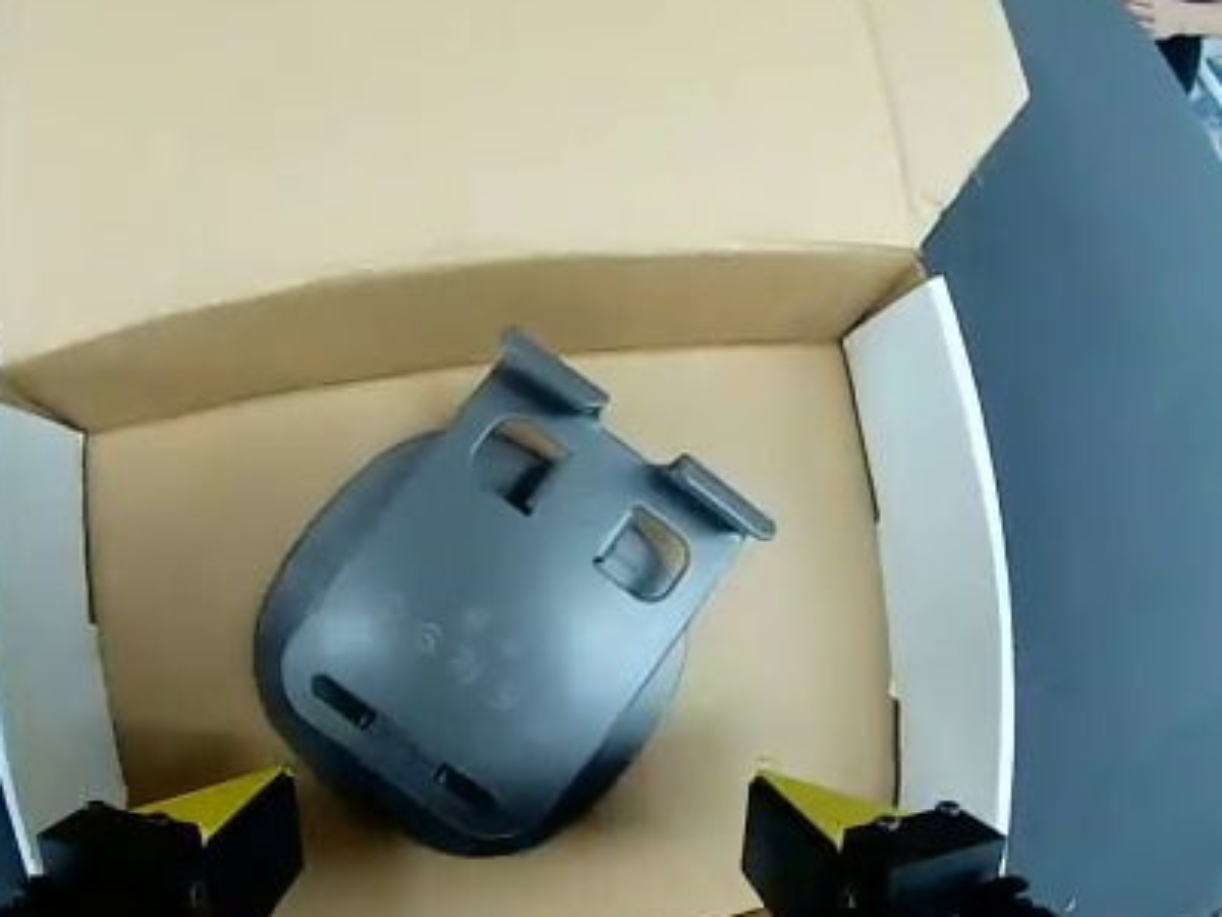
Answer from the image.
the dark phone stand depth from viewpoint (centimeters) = 10.9
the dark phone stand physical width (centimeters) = 8.0
